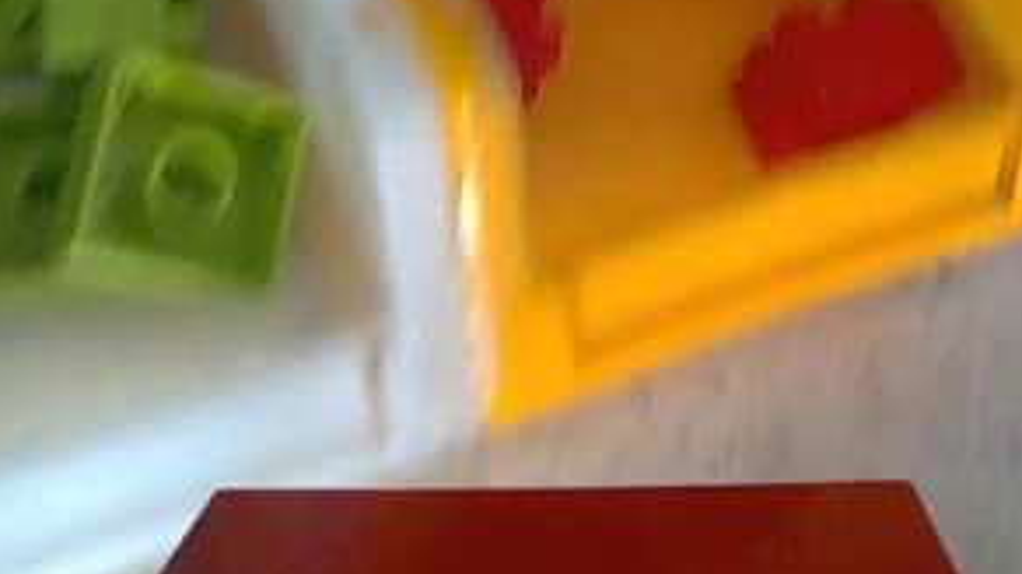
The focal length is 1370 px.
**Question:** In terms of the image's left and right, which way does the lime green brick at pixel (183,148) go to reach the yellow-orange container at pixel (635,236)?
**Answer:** Right.

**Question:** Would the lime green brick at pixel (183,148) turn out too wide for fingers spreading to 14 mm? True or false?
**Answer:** True.

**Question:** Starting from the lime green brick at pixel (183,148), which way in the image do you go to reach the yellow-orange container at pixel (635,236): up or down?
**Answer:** Down.

